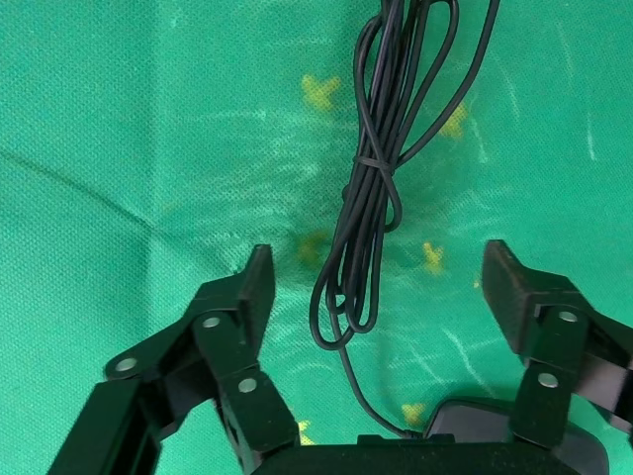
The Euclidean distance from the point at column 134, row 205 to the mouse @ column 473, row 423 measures 17.7cm.
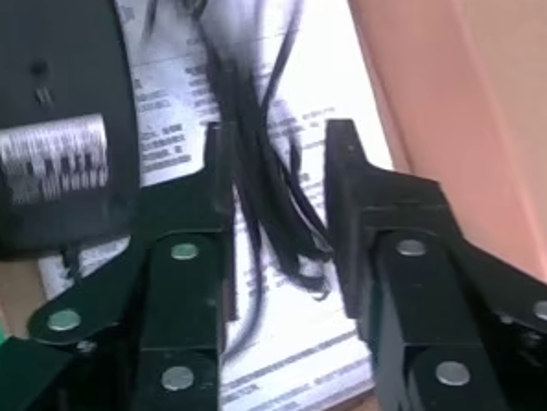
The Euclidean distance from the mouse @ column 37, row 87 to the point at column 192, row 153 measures 6.6cm.
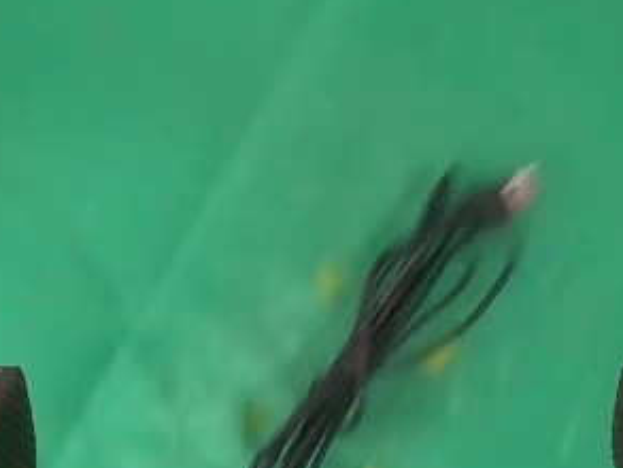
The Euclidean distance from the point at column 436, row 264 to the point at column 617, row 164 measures 9.0cm.
